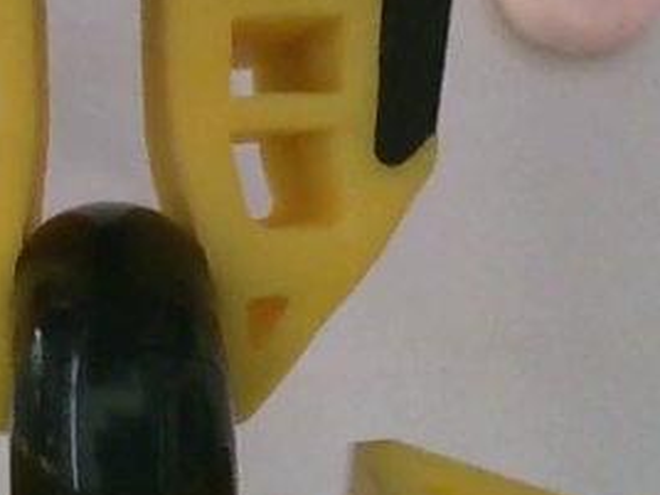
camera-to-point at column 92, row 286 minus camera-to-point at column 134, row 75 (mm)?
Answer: -224
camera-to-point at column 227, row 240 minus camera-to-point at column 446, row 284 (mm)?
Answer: -205
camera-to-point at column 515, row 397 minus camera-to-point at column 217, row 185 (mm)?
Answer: 203
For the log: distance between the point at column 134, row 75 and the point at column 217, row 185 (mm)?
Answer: 223
